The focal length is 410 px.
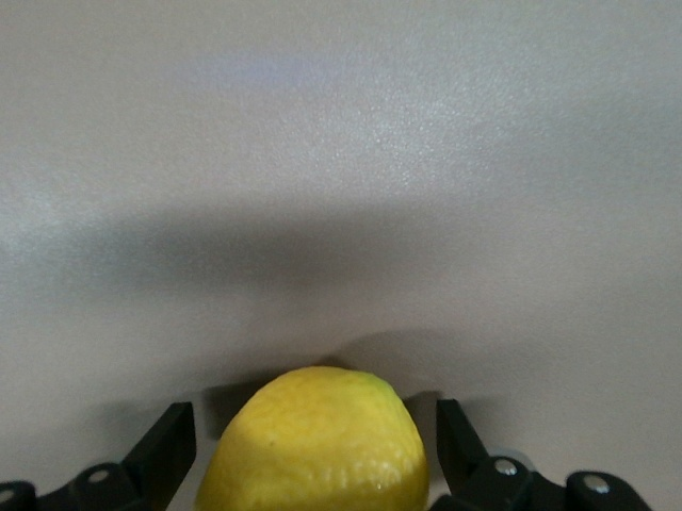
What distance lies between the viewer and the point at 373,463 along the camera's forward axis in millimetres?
108

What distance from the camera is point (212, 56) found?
5.02 inches

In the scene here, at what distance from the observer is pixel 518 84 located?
130 millimetres

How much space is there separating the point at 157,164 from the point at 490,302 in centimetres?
12.0

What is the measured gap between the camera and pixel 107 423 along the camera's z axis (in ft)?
0.484

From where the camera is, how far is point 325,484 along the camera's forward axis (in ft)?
0.338

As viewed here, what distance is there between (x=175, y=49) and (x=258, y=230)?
0.062 meters

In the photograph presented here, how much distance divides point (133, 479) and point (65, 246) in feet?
0.257

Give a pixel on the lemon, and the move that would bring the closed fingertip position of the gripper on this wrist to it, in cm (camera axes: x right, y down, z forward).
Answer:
(315, 452), offset (0.4, -0.9, -5.7)

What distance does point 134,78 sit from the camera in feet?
0.421

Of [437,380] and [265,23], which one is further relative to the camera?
[437,380]

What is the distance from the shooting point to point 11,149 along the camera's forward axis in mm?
132

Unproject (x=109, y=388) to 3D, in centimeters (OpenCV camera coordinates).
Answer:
(-8.3, 4.7, 14.5)

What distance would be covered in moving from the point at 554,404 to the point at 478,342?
37 mm

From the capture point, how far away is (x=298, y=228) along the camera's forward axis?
0.137m

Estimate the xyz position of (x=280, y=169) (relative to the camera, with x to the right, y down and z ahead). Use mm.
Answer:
(-20, -28, 134)

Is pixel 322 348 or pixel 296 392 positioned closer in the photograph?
pixel 296 392
